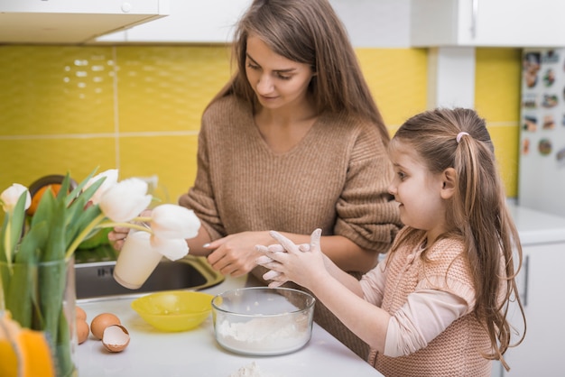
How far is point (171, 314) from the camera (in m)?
1.521
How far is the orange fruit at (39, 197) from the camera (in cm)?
200.0
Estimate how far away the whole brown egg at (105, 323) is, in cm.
135.4
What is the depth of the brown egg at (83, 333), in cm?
133.9
